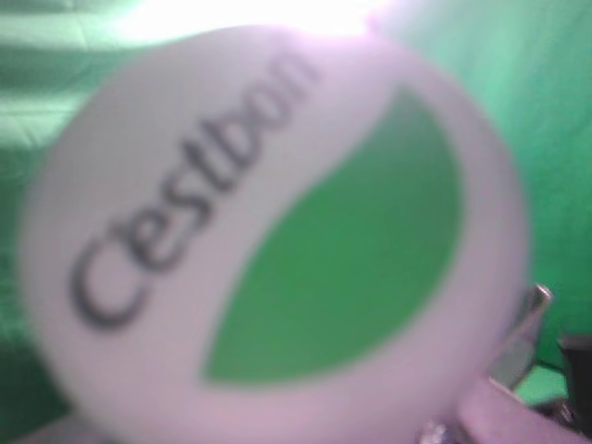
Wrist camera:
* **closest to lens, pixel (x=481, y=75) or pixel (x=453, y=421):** pixel (x=453, y=421)
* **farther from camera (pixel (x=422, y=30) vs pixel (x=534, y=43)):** pixel (x=422, y=30)
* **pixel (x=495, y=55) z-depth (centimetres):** 60.3
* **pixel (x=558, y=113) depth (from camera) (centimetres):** 56.9
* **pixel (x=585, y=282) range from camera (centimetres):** 62.3
